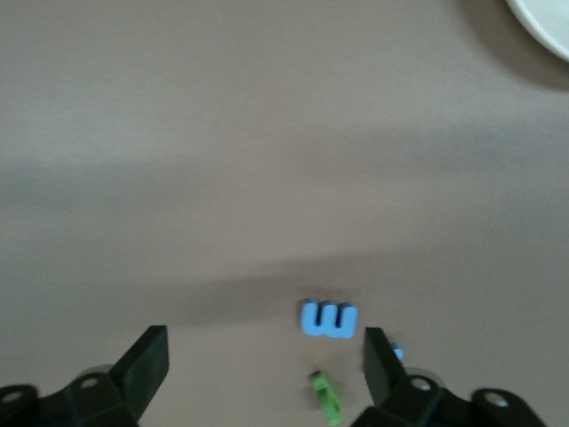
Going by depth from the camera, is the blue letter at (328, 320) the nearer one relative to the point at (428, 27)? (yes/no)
no
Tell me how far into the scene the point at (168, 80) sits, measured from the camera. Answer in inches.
8.0 inches
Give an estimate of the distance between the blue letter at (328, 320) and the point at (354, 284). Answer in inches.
1.2 inches
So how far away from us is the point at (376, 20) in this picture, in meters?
0.200 meters
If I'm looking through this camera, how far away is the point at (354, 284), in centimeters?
23.5 centimeters
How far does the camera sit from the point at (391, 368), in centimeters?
11.7 centimeters
